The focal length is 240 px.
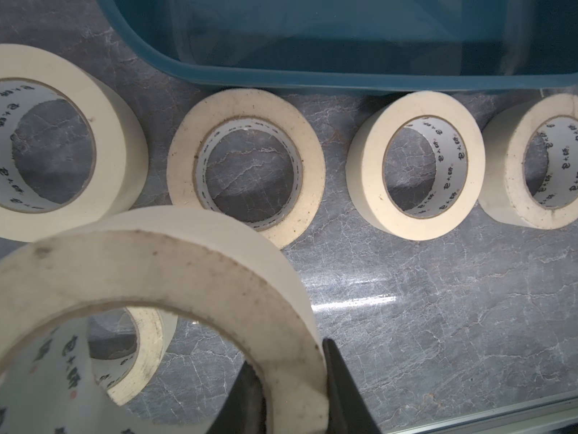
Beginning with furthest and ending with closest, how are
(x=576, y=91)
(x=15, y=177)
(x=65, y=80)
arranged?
(x=576, y=91) > (x=15, y=177) > (x=65, y=80)

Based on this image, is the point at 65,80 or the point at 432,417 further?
the point at 432,417

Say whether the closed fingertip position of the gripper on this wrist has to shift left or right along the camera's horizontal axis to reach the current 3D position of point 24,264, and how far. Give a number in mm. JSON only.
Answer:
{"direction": "left", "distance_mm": 64}

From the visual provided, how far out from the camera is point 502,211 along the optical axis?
0.233 meters

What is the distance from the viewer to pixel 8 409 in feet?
0.223

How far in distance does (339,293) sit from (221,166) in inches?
6.29

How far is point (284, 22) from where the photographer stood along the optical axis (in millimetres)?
199

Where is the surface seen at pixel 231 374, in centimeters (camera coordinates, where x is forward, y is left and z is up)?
(23.5, 5.5, -14.2)

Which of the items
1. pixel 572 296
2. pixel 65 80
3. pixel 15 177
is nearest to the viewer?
pixel 65 80

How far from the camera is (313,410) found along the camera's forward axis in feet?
0.207

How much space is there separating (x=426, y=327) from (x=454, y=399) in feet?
0.324

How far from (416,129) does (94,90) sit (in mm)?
259

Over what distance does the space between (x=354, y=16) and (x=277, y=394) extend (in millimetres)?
258

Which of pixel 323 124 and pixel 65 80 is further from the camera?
pixel 323 124

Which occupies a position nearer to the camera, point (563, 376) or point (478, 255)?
point (478, 255)

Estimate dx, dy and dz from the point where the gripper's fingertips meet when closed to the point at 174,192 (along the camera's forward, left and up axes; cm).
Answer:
(7.7, 8.3, 6.6)

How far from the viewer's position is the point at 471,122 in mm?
201

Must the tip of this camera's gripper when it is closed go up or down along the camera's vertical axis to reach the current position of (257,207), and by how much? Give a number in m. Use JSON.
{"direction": "up", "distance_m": 0.058}

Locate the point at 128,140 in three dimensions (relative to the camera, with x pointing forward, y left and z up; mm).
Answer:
(169, 111, 50)

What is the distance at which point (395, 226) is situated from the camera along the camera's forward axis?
0.202 m

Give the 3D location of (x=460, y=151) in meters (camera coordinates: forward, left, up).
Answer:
(0.207, -0.149, 0.053)

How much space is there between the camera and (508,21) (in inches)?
8.93

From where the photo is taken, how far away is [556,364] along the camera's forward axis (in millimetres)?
296

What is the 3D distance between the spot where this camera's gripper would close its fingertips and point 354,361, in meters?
0.194

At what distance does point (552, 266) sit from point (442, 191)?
0.614 feet

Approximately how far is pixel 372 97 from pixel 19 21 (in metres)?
0.278

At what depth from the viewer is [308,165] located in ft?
0.604
